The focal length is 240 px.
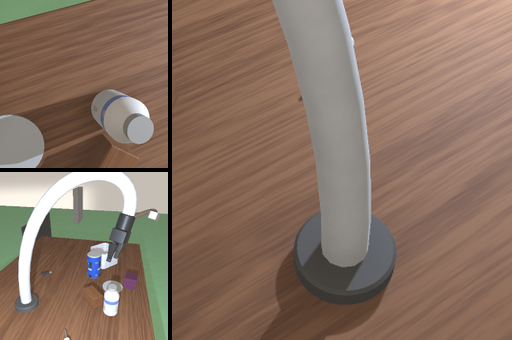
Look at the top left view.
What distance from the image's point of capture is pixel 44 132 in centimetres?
34.2

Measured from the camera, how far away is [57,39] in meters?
0.331

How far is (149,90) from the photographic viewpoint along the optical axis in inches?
14.36

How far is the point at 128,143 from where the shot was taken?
0.368m

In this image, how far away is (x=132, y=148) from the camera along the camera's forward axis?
0.370 metres

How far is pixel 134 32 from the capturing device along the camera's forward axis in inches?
13.78

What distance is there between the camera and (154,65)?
36.2cm
